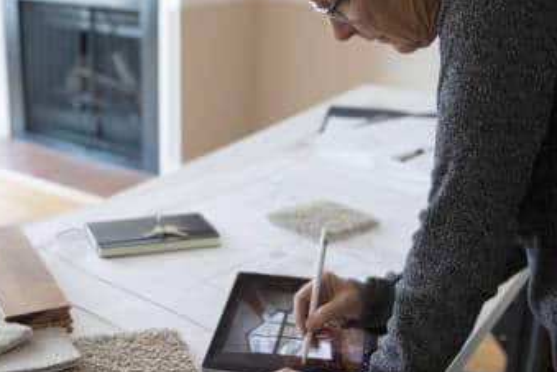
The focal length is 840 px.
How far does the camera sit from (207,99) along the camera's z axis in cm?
372

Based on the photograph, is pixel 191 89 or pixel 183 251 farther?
pixel 191 89

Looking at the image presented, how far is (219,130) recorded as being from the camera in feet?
12.6

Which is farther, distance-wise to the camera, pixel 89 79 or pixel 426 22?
pixel 89 79

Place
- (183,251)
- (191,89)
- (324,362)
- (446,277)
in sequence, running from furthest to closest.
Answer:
(191,89), (183,251), (324,362), (446,277)

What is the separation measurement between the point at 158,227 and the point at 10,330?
39cm

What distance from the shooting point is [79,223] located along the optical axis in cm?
133

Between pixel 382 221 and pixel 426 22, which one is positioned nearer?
pixel 426 22

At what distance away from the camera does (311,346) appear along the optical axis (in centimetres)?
100

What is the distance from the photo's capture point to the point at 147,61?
3598mm

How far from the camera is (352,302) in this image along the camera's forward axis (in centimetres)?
105

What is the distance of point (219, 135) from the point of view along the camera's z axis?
3.85m

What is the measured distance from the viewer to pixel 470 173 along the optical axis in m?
0.75

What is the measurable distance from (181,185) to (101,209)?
0.20 metres

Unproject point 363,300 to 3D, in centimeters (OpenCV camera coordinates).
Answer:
(11, 14, 106)

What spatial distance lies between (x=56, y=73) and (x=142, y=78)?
1.99 ft

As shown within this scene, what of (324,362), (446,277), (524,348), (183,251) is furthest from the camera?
(524,348)

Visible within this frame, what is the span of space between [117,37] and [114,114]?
0.37 m

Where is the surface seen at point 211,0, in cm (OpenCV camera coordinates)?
(-29, -78, 358)

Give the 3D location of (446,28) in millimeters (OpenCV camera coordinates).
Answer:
(150, -141, 778)

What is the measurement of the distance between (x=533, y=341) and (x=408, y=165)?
20.5 inches

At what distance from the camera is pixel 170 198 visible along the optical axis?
1478mm

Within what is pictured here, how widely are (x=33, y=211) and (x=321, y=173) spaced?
6.42 ft
